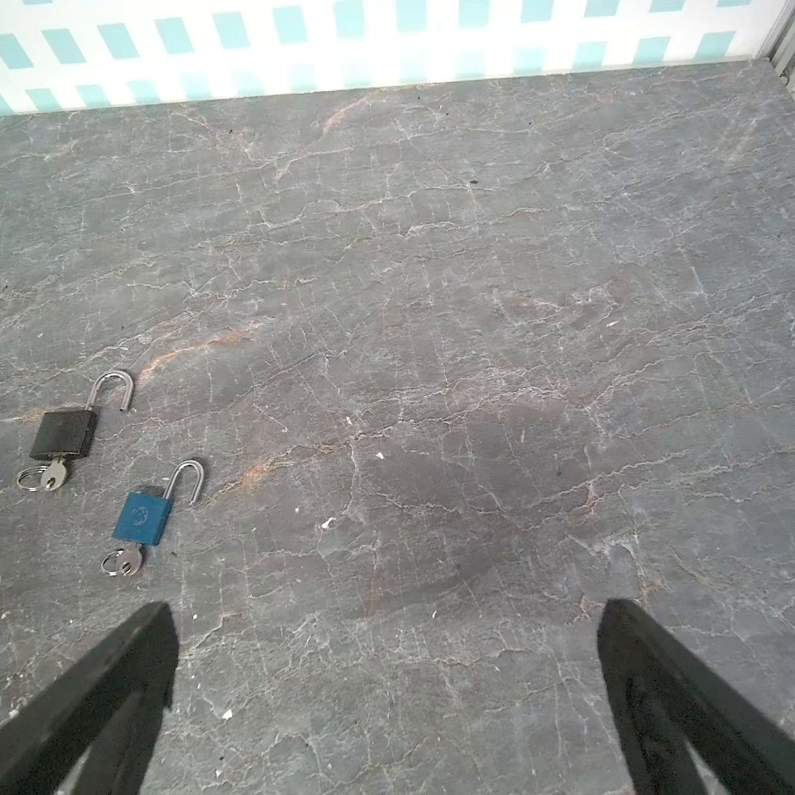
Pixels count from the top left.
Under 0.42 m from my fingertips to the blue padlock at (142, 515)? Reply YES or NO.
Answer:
YES
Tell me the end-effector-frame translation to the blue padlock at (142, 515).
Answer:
0.139 m left; 0.092 m down; 0.135 m forward
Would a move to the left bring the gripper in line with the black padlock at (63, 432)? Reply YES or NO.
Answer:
YES
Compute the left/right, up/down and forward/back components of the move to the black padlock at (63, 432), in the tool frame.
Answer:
0.204 m left; 0.068 m down; 0.180 m forward
